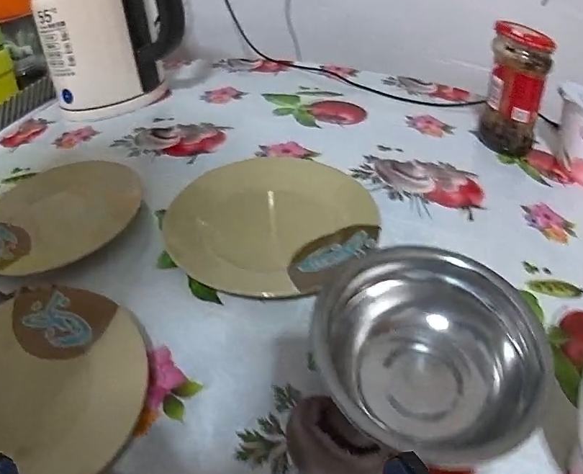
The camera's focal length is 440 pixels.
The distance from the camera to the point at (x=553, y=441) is 199 millimetres.
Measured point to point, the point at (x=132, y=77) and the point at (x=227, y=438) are 439 millimetres apart.
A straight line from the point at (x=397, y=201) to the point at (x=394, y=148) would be 92 millimetres long.
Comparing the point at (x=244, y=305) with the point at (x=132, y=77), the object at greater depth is the point at (x=132, y=77).
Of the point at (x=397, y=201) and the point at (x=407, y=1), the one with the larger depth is the point at (x=407, y=1).
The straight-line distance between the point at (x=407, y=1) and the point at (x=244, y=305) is 573 millimetres.
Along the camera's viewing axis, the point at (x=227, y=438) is 200 millimetres out.
